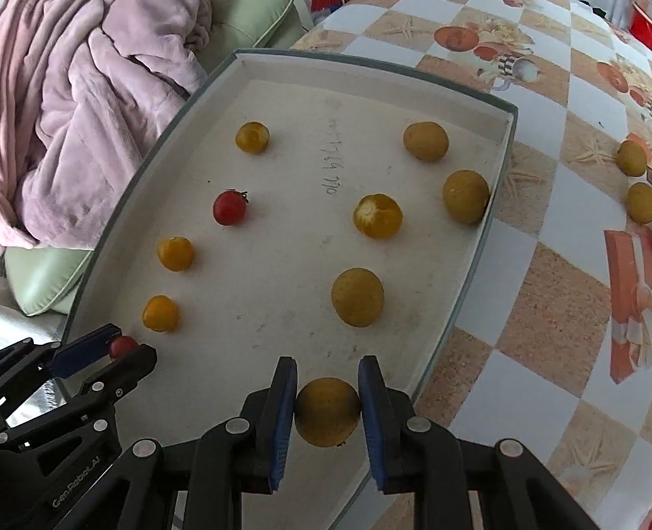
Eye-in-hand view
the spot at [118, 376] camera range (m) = 0.128
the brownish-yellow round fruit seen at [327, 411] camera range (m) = 0.096
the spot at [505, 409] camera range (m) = 0.123
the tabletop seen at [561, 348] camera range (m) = 0.124
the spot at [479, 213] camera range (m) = 0.139
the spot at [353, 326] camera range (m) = 0.152
